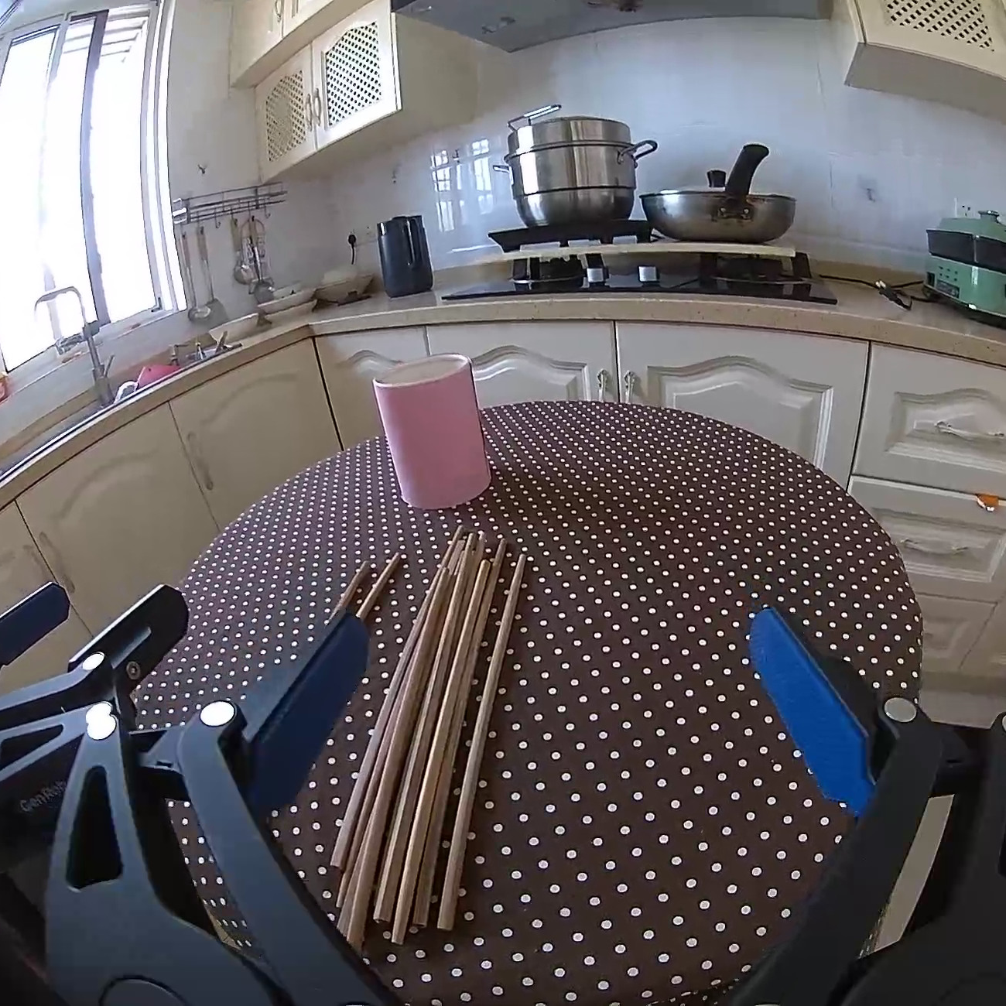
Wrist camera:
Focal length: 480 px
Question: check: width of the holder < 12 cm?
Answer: yes

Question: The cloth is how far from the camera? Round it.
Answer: around 32 cm

